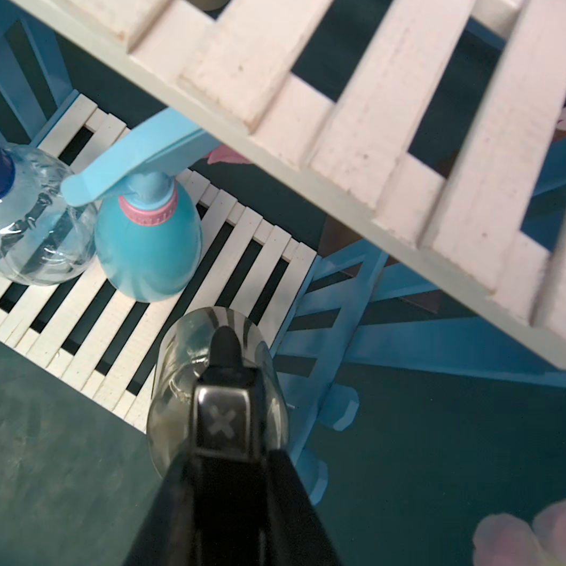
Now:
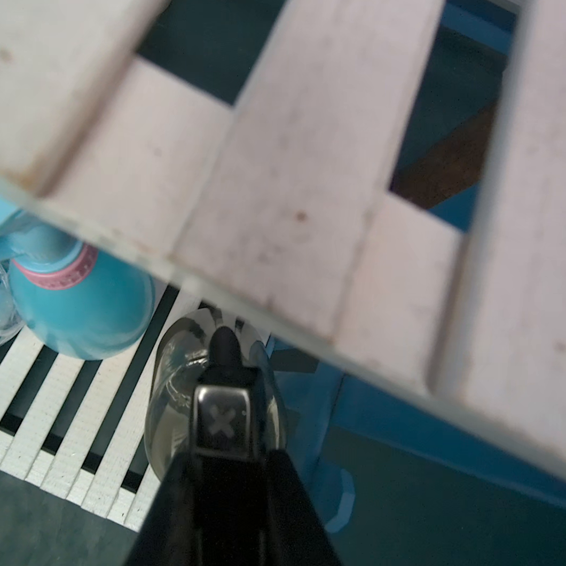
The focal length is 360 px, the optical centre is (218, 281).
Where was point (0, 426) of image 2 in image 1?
[62, 347]
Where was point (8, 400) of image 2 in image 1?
[71, 326]
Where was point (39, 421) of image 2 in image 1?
[95, 346]
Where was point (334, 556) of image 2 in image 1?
on the gripper
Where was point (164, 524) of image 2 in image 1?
on the gripper
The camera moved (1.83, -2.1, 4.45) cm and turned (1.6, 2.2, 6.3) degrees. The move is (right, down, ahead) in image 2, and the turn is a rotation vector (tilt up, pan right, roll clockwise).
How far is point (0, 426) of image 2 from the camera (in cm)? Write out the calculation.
In image 1: (62, 347)
Lens distortion: small, but non-square pixels can throw off triangulation
Estimated depth ≈ 26.2 cm
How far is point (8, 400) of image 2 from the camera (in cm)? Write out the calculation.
In image 1: (71, 326)
Lens distortion: small, but non-square pixels can throw off triangulation
Estimated depth ≈ 26.5 cm
